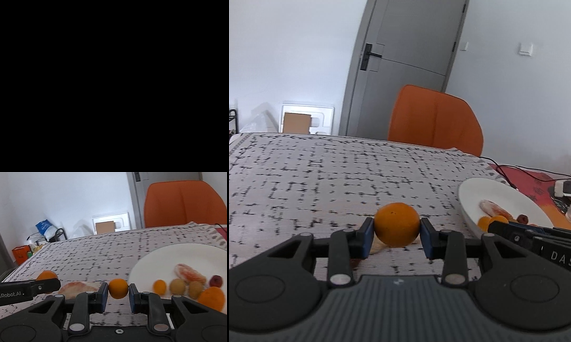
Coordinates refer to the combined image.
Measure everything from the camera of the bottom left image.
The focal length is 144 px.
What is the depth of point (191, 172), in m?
1.298
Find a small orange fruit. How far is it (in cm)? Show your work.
Location: (118, 288)
Opposite edges: (118, 278), (118, 299)
Span in pixels = 299 − 278 = 21 px
Actual span ≈ 2.0 cm
Distance = focal length × actual span ÷ span in pixels = 144 × 2.0 ÷ 21 = 13.7 cm
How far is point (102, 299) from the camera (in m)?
0.096
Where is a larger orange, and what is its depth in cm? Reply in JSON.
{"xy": [211, 298], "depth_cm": 14.6}
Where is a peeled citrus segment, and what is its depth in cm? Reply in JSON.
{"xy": [189, 274], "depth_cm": 21.5}
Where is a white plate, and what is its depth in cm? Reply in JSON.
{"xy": [153, 263], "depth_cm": 26.3}
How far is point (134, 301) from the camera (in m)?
0.095
